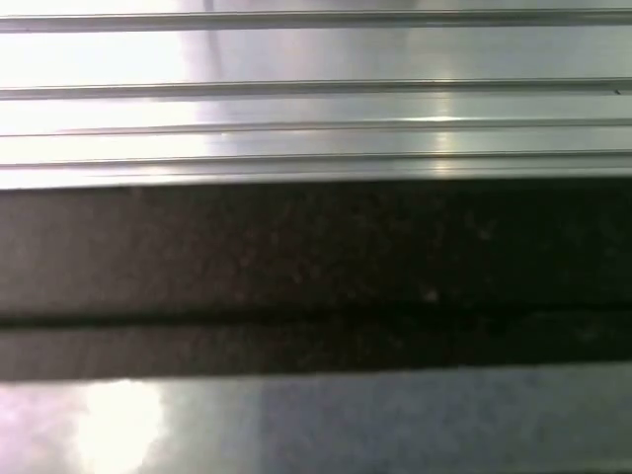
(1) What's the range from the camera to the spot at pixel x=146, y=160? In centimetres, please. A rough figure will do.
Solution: 20 centimetres
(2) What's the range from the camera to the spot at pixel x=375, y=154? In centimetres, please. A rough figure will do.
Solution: 20 centimetres
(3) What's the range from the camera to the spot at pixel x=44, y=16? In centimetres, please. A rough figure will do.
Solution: 20 centimetres
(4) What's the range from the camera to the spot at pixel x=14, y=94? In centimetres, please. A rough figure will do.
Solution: 20 centimetres
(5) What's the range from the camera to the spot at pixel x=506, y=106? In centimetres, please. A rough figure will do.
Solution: 20 centimetres
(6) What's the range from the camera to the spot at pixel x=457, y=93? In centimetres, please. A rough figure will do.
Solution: 20 centimetres
